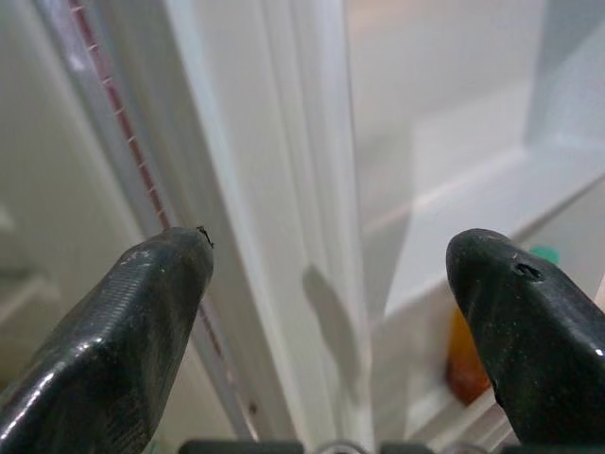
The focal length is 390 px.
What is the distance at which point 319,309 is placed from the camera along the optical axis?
0.209 meters

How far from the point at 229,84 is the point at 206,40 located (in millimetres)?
18

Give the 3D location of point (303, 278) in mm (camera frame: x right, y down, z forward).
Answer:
(-1, 26, 202)

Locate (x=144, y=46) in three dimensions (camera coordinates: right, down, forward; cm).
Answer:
(-6.9, -7.9, 16.2)

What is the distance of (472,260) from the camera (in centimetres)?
9.0

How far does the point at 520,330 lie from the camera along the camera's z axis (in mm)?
71

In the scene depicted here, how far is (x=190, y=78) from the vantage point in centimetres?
16.4

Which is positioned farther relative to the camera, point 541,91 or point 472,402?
point 472,402

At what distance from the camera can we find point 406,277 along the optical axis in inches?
10.26

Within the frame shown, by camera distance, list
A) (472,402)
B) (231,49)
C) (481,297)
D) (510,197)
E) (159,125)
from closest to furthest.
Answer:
(481,297) → (231,49) → (159,125) → (510,197) → (472,402)

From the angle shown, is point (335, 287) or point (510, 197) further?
point (510, 197)

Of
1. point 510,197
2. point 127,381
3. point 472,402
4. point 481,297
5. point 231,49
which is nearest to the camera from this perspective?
point 127,381

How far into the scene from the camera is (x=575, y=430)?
61mm

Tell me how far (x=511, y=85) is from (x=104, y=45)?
12.05 inches

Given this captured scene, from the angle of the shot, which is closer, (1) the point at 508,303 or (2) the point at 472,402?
(1) the point at 508,303

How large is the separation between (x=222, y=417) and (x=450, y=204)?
27.2 centimetres

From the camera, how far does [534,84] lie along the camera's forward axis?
33.4cm

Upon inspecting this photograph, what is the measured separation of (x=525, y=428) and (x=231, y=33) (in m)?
0.148

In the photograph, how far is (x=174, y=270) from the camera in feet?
0.254

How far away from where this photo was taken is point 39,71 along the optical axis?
0.171 meters

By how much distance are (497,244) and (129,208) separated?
198 millimetres

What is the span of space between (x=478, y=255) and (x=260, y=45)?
0.104m

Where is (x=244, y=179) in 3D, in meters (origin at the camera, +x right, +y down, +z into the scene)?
(-0.029, -0.024, 0.183)
